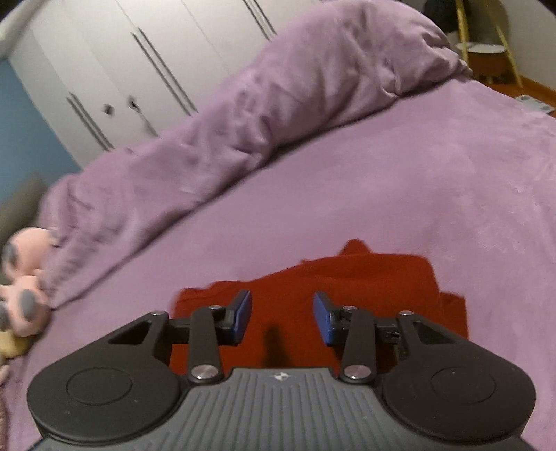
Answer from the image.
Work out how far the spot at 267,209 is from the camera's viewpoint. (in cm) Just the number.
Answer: 36.8
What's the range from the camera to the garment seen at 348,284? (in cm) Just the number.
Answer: 16.2
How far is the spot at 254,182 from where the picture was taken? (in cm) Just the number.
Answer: 44.3
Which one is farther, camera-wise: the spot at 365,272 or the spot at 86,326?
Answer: spot at 86,326
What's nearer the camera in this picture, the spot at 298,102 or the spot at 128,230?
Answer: spot at 298,102
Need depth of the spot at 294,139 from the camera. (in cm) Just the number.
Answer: 45.2
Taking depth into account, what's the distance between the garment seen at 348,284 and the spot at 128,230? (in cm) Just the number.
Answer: 53.3
